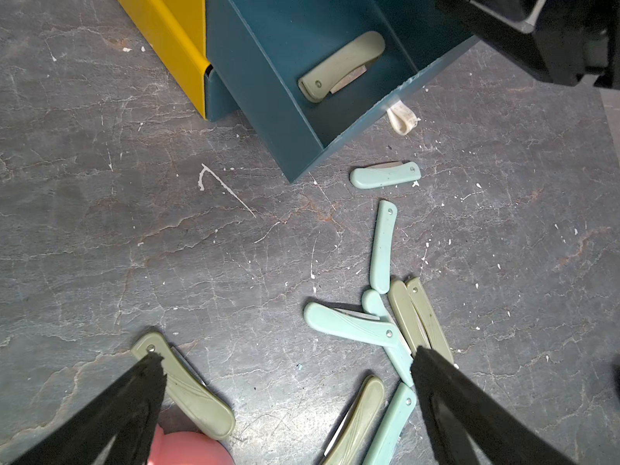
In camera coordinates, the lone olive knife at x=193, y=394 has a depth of 20.1 centimetres.
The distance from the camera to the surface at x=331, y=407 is 25.0 centimetres.
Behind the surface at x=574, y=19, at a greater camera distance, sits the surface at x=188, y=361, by 11.8 centimetres.
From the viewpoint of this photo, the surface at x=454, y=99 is 39.3 centimetres away.
